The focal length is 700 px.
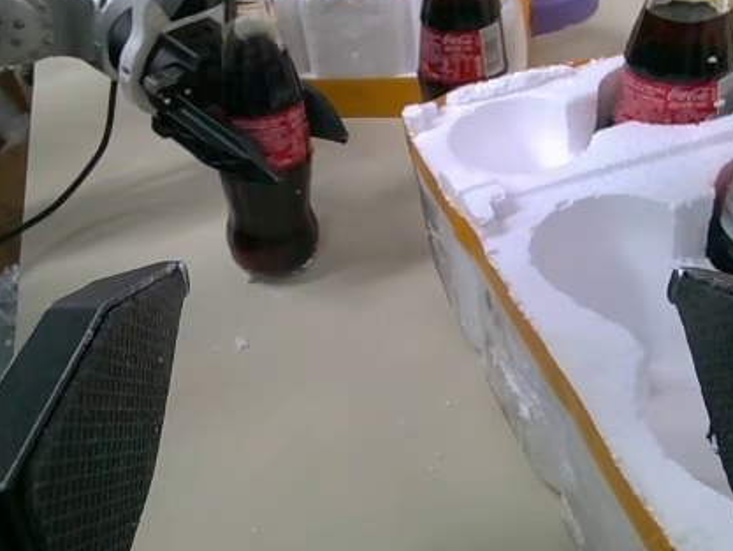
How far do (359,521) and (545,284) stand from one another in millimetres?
138

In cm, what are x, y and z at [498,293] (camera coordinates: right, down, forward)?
(5.0, 0.6, 26.9)

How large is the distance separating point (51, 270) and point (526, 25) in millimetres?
383

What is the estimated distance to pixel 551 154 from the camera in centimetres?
36.3

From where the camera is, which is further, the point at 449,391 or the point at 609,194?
the point at 449,391

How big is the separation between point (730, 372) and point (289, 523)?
10.11 inches

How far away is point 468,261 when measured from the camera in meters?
0.298

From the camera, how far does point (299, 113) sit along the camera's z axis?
363mm

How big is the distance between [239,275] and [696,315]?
35.7 cm

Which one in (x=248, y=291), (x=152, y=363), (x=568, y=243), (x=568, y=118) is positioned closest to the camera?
(x=152, y=363)

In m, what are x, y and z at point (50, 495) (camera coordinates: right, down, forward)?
(-0.028, 0.019, 0.060)

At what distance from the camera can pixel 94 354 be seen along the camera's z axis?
2.71 inches

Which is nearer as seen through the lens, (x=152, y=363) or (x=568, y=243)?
(x=152, y=363)

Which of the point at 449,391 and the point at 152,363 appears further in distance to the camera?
the point at 449,391

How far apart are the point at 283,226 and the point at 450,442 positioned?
0.153m

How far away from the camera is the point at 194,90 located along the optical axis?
0.353 metres

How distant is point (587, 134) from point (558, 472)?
0.172 metres

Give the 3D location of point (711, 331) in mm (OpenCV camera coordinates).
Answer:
(46, 7, 95)

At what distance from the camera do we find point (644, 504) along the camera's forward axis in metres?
0.188

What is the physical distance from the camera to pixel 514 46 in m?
0.467

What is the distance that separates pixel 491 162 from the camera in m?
0.355

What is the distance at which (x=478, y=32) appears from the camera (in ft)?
1.336

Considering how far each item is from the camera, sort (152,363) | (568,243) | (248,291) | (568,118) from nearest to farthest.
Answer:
(152,363) → (568,243) → (568,118) → (248,291)
